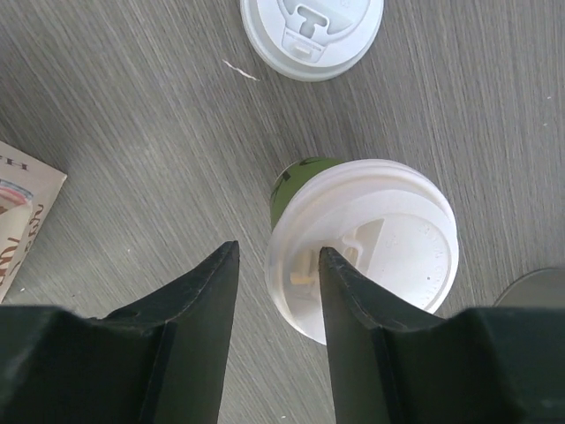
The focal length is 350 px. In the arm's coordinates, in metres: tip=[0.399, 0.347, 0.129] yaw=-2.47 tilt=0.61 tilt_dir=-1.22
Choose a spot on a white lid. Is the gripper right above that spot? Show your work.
White lid: at (373, 209)
Going straight down, the gripper lands at: (277, 253)
Error right in the picture ~ 0.034 m
Error up in the picture ~ 0.022 m
Picture right, in the arm's axes = (cos(yaw), sin(yaw)) = (cos(-2.47), sin(-2.47)) = (-0.783, -0.622)
Picture up, in the arm's axes = (-sin(yaw), cos(yaw)) = (0.622, -0.783)
Move = error right * picture right + error up * picture up = 0.034 * (-0.783, -0.622) + 0.022 * (0.622, -0.783) = (-0.013, -0.038) m
Target = tip + move = (0.399, 0.347) + (-0.013, -0.038) = (0.386, 0.309) m
Distance to move = sqrt((-0.013)**2 + (-0.038)**2) = 0.040 m
Lined up (within 0.02 m)? 0.040 >= 0.02, so no
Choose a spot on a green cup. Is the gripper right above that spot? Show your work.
Green cup: at (291, 180)
Going straight down, the gripper lands at: (277, 253)
Error right in the picture ~ 0.025 m
Error up in the picture ~ 0.015 m
Picture right, in the arm's axes = (cos(yaw), sin(yaw)) = (cos(-2.47), sin(-2.47)) = (-0.783, -0.622)
Picture up, in the arm's axes = (-sin(yaw), cos(yaw)) = (0.622, -0.783)
Move = error right * picture right + error up * picture up = 0.025 * (-0.783, -0.622) + 0.015 * (0.622, -0.783) = (-0.010, -0.027) m
Target = tip + move = (0.399, 0.347) + (-0.010, -0.027) = (0.389, 0.320) m
Distance to move = sqrt((-0.010)**2 + (-0.027)**2) = 0.029 m
Lined up (within 0.02 m)? 0.029 >= 0.02, so no
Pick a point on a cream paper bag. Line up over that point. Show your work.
Cream paper bag: at (30, 185)
Going straight down, the gripper lands at: (277, 253)
Error right in the picture ~ -0.132 m
Error up in the picture ~ 0.016 m
Picture right, in the arm's axes = (cos(yaw), sin(yaw)) = (cos(-2.47), sin(-2.47)) = (-0.783, -0.622)
Picture up, in the arm's axes = (-sin(yaw), cos(yaw)) = (0.622, -0.783)
Move = error right * picture right + error up * picture up = -0.132 * (-0.783, -0.622) + 0.016 * (0.622, -0.783) = (0.113, 0.070) m
Target = tip + move = (0.399, 0.347) + (0.113, 0.070) = (0.512, 0.417) m
Distance to move = sqrt(0.113**2 + 0.070**2) = 0.133 m
Lined up before moving (within 0.02 m)? 0.133 >= 0.02, so no
